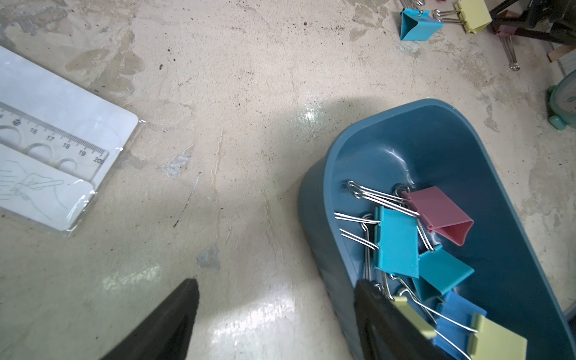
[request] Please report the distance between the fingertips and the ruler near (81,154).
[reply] 145 millimetres.
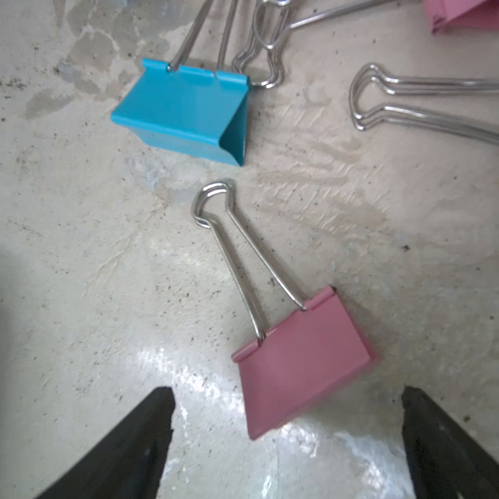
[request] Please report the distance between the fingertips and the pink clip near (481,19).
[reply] 150 millimetres.
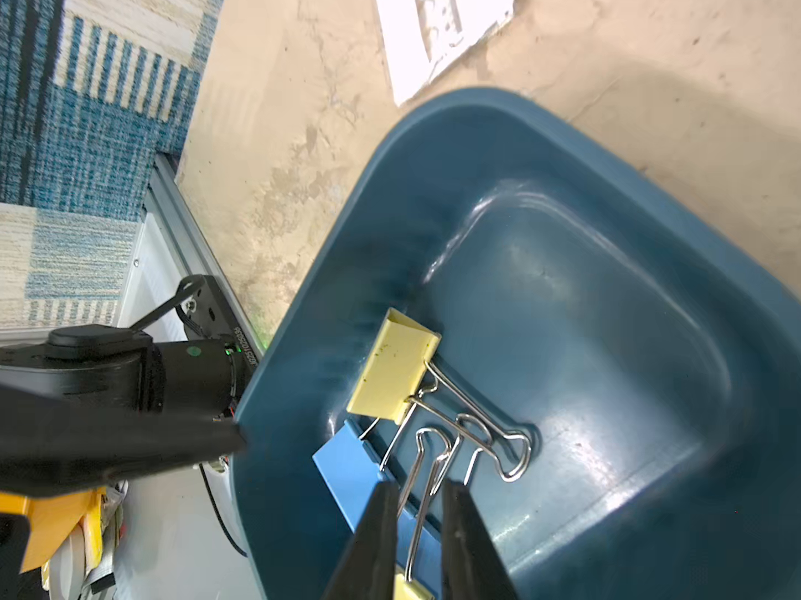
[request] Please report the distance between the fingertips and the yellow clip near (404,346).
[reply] 97 millimetres.
